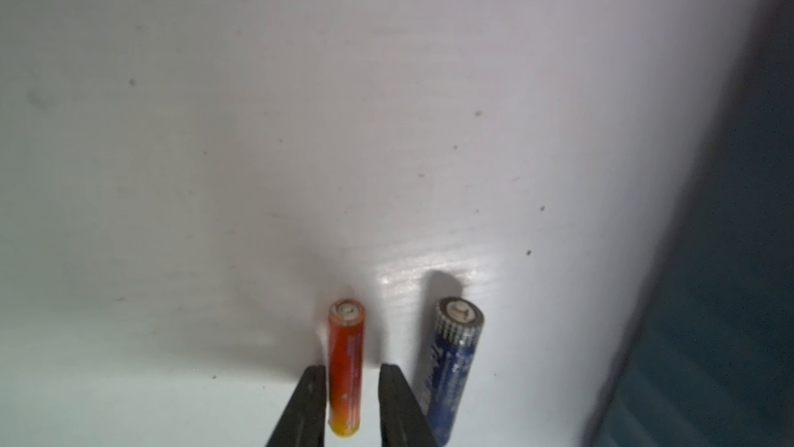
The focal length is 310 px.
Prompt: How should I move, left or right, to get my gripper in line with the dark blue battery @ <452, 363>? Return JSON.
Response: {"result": "right"}

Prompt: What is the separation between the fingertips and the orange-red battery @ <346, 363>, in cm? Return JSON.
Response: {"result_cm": 1.3}

